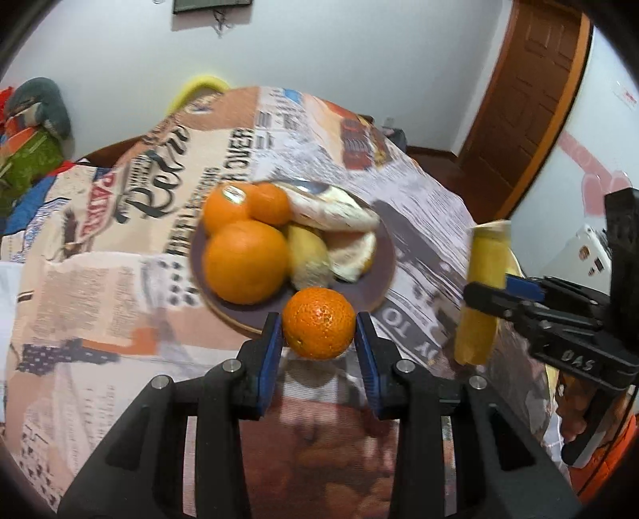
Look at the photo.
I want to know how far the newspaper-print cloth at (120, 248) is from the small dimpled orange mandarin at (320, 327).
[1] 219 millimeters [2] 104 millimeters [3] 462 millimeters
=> 1
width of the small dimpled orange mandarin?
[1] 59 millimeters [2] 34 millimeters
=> 2
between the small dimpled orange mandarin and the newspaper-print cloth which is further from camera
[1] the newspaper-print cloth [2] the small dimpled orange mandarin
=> 1
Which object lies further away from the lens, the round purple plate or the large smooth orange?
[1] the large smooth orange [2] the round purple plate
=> 2
